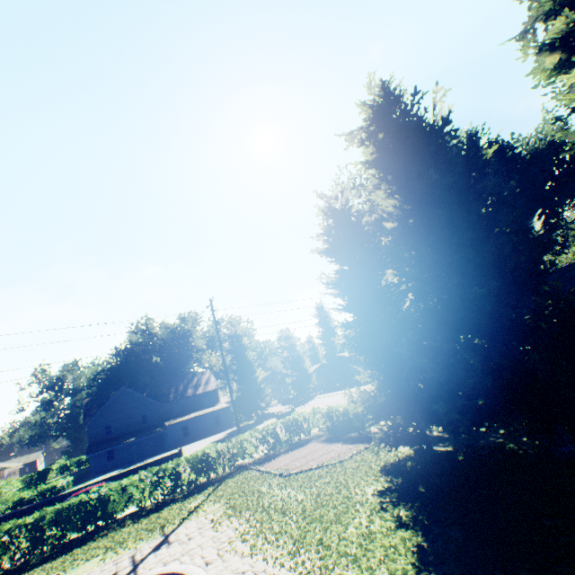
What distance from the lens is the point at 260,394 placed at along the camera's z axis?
152 feet

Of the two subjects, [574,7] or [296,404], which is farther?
[296,404]

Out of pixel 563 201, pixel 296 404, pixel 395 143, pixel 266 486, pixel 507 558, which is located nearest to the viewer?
pixel 507 558

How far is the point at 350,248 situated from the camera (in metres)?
13.1

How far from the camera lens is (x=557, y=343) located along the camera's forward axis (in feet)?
25.0

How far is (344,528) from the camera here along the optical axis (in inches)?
300

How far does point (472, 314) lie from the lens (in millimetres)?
8508

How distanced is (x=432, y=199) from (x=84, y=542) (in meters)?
20.1

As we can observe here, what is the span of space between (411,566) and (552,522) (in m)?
2.95

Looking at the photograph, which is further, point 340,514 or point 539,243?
point 340,514

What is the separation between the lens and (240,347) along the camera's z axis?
48.0 meters

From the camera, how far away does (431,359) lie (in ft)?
29.8

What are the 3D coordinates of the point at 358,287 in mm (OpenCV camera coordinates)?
(3098, 19, 12469)

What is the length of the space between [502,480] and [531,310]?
529 centimetres

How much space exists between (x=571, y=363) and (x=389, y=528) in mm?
6001

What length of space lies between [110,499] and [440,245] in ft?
62.9

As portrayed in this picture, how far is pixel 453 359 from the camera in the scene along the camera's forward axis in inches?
368

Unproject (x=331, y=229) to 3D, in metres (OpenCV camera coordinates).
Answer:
(2.08, -2.72, 13.48)

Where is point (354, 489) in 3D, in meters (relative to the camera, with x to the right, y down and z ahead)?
(2.28, 6.88, 9.81)

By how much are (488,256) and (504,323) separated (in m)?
2.05

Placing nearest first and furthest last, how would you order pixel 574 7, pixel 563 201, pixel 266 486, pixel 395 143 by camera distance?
pixel 574 7 → pixel 395 143 → pixel 266 486 → pixel 563 201

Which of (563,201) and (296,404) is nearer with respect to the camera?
(563,201)

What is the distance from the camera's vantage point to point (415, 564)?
5.59 m
